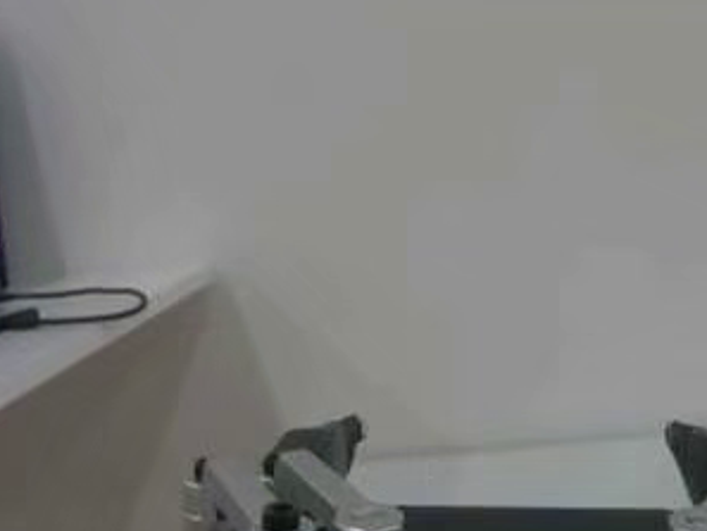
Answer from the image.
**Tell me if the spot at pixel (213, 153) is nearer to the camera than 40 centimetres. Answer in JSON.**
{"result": false}

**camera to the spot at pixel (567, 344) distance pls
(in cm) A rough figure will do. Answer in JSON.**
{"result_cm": 69}

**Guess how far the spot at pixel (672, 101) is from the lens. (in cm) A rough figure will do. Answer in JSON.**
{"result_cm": 62}

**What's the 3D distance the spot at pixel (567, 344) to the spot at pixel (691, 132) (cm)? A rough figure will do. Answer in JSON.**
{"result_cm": 22}

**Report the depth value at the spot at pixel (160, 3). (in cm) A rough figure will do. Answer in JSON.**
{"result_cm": 73}

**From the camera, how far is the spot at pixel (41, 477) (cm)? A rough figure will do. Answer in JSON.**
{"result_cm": 89}

